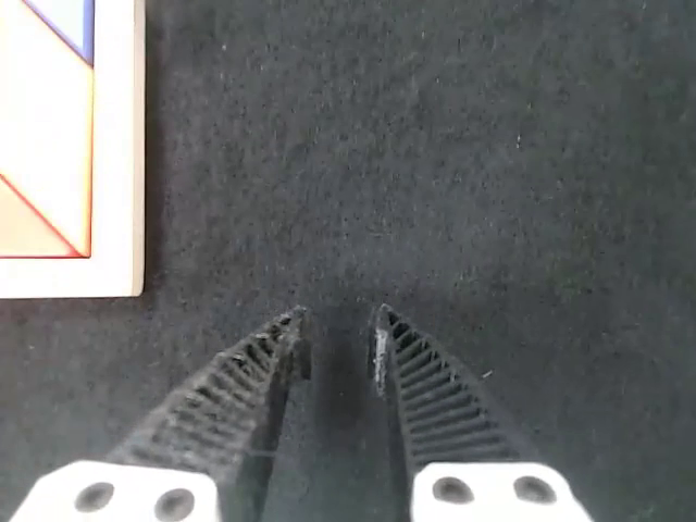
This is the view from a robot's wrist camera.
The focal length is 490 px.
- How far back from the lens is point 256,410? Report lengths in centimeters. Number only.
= 9.1
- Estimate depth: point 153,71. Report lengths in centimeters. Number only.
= 13.5
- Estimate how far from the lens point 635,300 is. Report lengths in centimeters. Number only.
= 13.7
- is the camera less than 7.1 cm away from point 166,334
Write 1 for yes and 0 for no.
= 0
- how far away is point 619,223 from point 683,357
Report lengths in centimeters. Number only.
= 4.1
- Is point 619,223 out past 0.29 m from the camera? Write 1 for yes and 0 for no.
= 0
